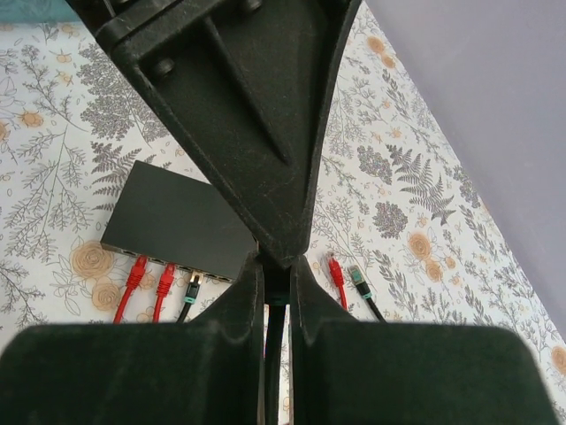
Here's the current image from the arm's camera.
Question: How much deeper does pixel (497,150) sit in the image than pixel (415,291)?
Answer: ~9.1 cm

Question: need distance pixel (149,315) to pixel (199,282)
Answer: ~6.0 cm

Question: Between pixel (77,197) and pixel (415,291), how far is it?
Answer: ~43.7 cm

Question: Distance from camera to pixel (100,85) minus distance to pixel (149,315): what is it?
Answer: ~6.9 cm

Question: How far away from the viewer does pixel (79,270) sit?
Answer: ~34.6 cm

Question: Pixel (77,197) is how far from the camera?
Answer: ~36.9 cm

Question: Estimate how far from the lens pixel (199,282) is.
Answer: ~37.2 cm

